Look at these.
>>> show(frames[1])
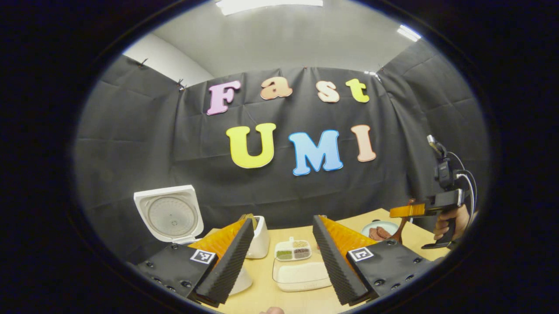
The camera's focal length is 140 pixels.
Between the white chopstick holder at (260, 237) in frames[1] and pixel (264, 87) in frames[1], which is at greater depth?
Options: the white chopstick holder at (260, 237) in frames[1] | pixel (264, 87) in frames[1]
pixel (264, 87) in frames[1]
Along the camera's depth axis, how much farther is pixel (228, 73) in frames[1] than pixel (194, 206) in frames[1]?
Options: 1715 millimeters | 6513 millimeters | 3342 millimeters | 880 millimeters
1715 millimeters
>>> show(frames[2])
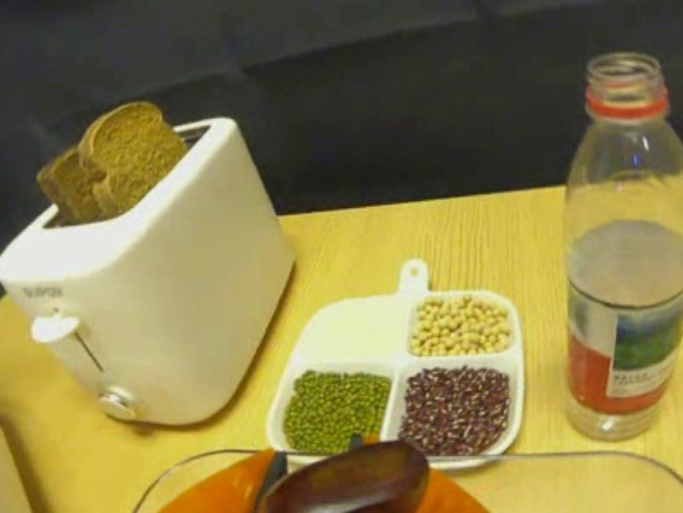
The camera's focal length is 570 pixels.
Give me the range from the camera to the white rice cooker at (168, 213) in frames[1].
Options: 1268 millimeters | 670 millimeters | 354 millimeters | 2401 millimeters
354 millimeters
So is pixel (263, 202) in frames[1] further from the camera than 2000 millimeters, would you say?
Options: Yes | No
No
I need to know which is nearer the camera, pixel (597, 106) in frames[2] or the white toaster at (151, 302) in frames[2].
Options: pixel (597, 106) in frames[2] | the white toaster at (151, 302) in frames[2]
pixel (597, 106) in frames[2]
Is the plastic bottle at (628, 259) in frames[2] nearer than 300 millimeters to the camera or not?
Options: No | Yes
Yes
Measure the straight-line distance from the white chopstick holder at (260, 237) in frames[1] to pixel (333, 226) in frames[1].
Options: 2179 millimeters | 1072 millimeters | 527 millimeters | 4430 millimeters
527 millimeters
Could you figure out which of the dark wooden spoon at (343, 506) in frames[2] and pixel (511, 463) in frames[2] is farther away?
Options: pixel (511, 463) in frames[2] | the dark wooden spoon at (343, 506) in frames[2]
pixel (511, 463) in frames[2]
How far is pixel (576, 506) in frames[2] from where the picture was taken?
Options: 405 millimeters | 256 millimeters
256 millimeters
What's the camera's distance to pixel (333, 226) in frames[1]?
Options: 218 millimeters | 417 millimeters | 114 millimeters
114 millimeters
